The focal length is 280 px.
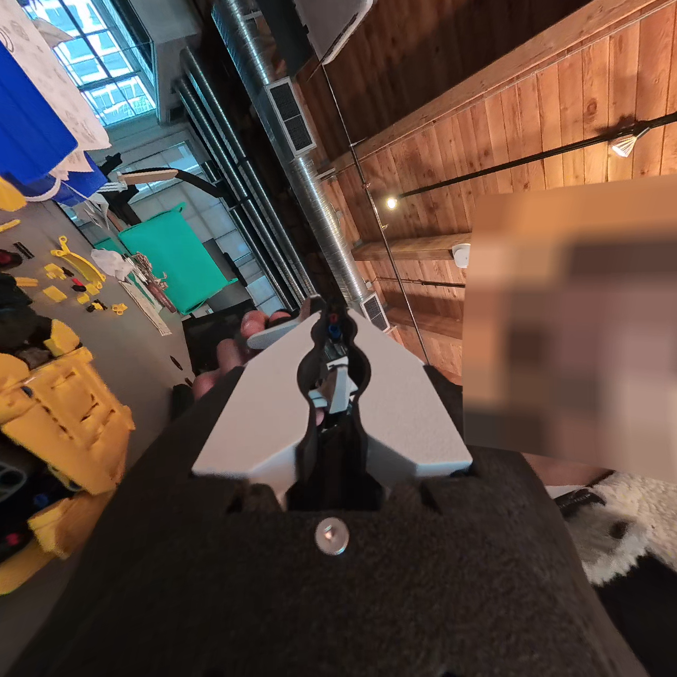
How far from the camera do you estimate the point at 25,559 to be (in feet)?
0.276

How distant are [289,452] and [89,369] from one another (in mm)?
120

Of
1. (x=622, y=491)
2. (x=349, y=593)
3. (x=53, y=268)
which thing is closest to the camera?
(x=349, y=593)

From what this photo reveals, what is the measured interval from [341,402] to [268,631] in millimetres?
155

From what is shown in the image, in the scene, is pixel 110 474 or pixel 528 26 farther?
pixel 528 26

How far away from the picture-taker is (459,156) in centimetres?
270.1

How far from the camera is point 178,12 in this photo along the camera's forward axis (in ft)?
13.085

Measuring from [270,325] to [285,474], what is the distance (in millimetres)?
174

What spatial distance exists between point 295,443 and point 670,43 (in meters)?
2.758

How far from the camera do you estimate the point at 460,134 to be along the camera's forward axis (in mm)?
2566

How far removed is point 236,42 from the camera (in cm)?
292.0

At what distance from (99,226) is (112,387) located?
3.080 feet

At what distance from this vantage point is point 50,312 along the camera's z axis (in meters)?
0.245

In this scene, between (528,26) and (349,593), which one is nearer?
(349,593)

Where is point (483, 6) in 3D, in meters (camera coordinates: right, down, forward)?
(0.989, -2.272, 1.942)

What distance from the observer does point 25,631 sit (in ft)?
0.299

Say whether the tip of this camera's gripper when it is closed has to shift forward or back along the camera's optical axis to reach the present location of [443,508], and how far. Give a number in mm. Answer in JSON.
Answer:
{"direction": "back", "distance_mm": 95}

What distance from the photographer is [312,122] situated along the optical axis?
3.931 meters

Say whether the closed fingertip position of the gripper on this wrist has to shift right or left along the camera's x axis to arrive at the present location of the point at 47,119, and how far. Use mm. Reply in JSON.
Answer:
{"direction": "left", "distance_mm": 322}

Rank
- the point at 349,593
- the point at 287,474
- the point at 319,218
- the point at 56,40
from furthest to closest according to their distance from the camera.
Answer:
1. the point at 319,218
2. the point at 56,40
3. the point at 287,474
4. the point at 349,593

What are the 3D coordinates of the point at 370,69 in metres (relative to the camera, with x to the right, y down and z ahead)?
(0.315, -2.683, 2.831)

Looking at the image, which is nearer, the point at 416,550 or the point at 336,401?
the point at 416,550

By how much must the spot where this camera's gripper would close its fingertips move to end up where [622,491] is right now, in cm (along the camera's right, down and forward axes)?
(24.0, 14.4, 8.7)

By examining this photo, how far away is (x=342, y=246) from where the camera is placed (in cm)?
399.2

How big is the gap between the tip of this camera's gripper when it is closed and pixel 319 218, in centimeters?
398.1

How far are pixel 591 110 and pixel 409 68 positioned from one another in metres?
1.535

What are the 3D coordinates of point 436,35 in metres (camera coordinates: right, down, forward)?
(0.776, -2.392, 2.244)
